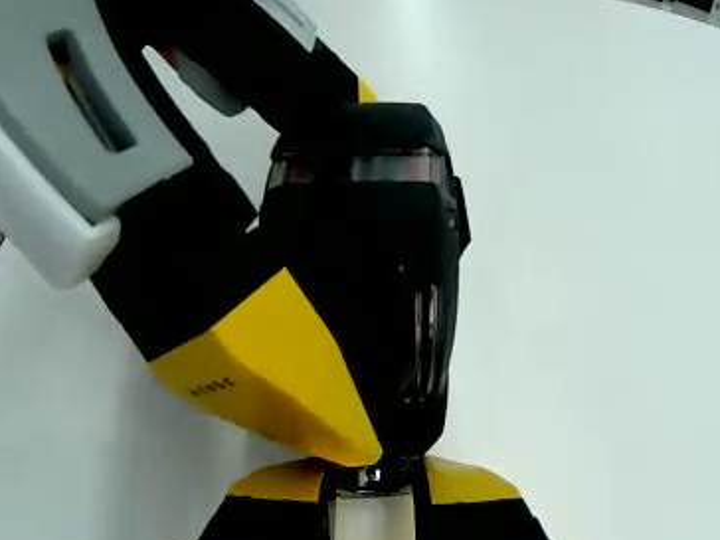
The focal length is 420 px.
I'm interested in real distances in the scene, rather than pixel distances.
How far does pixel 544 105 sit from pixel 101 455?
303 mm

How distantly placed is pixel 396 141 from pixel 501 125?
0.166 metres

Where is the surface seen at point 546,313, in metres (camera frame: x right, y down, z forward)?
(0.073, 0.017, 0.152)

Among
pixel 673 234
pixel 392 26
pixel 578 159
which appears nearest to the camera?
pixel 673 234

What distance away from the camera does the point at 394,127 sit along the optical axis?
0.296 feet

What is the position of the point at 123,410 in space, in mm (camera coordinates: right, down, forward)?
(-93, 56, 140)

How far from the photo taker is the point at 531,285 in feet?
0.525

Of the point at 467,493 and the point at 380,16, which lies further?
the point at 380,16

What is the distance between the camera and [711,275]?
0.501ft

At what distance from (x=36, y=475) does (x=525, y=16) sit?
501 millimetres

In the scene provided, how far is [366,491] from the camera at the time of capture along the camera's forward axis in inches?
4.33

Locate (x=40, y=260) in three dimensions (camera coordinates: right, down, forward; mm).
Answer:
(-47, -1, 49)

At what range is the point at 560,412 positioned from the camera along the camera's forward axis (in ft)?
0.422

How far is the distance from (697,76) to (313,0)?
413 millimetres

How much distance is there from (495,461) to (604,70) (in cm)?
30.9

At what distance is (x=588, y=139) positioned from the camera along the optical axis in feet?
0.706

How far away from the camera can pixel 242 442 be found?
13.2 centimetres

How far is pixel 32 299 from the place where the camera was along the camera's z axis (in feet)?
0.579

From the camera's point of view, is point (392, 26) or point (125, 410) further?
point (392, 26)

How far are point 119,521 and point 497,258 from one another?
0.597ft

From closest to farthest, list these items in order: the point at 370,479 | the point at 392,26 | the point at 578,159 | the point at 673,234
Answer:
the point at 370,479 → the point at 673,234 → the point at 578,159 → the point at 392,26

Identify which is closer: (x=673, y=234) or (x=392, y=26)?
(x=673, y=234)

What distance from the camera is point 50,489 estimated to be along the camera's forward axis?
0.388 ft
